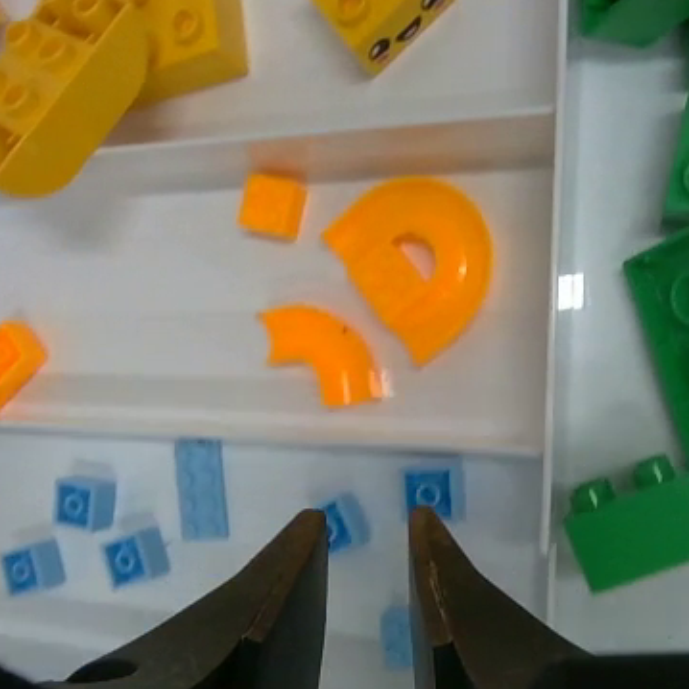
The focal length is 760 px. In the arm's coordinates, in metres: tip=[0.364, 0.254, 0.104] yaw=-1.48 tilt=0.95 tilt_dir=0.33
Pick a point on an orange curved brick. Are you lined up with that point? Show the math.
Orange curved brick: at (430, 313)
Where the gripper would land if lowered vertically: (446, 504)
Error right in the picture ≈ -0.002 m
Error up in the picture ≈ 0.052 m
Picture right, in the arm's axes = (cos(yaw), sin(yaw)) = (cos(-1.48), sin(-1.48)) = (0.091, -0.996)
Picture up, in the arm's axes = (-sin(yaw), cos(yaw)) = (0.996, 0.091)
Move = error right × picture right + error up × picture up = -0.002 × (0.091, -0.996) + 0.052 × (0.996, 0.091) = (0.052, 0.007) m
Goal = tip + move = (0.364, 0.254) + (0.052, 0.007) = (0.416, 0.261) m
Length of the move = √(0.052² + 0.007²) = 0.052 m
Lined up (within 0.02 m)? 0.052 ≥ 0.02, so no
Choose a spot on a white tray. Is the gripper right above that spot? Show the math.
White tray: at (553, 127)
Where the gripper would land if lowered vertically: (446, 504)
Error right in the picture ≈ 0.034 m
Error up in the picture ≈ 0.092 m
Picture right, in the arm's axes = (cos(yaw), sin(yaw)) = (cos(-1.48), sin(-1.48)) = (0.091, -0.996)
Picture up, in the arm's axes = (-sin(yaw), cos(yaw)) = (0.996, 0.091)
Move = error right × picture right + error up × picture up = 0.034 × (0.091, -0.996) + 0.092 × (0.996, 0.091) = (0.095, -0.025) m
Goal = tip + move = (0.364, 0.254) + (0.095, -0.025) = (0.459, 0.229) m
Length of the move = √(0.095² + (-0.025)²) = 0.098 m
Lined up (within 0.02 m)? 0.098 ≥ 0.02, so no
